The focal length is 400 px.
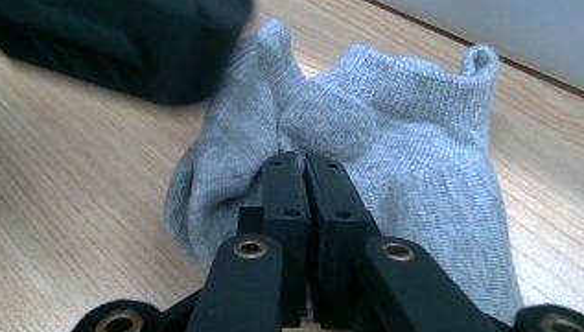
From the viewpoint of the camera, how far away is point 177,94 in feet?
0.232

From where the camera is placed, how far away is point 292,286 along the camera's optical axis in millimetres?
78

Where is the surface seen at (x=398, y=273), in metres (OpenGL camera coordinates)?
(0.017, -0.017, -0.065)

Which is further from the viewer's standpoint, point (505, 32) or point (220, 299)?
point (505, 32)

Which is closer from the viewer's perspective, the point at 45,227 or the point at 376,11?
the point at 45,227

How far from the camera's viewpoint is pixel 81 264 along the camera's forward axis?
11.8 cm

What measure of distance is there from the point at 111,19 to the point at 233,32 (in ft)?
0.065

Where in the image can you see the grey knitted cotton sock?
(420,154)

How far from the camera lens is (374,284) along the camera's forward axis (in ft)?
0.216

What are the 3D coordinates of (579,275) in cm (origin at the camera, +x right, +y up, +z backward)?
(8.2, -3.1, -11.8)

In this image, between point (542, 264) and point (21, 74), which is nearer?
point (542, 264)

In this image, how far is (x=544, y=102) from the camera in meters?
0.151

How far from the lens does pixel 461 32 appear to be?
0.536 feet

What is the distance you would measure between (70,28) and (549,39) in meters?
0.150

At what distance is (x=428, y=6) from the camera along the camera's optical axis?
0.164m

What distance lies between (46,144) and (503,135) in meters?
0.163

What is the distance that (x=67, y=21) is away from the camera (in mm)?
61
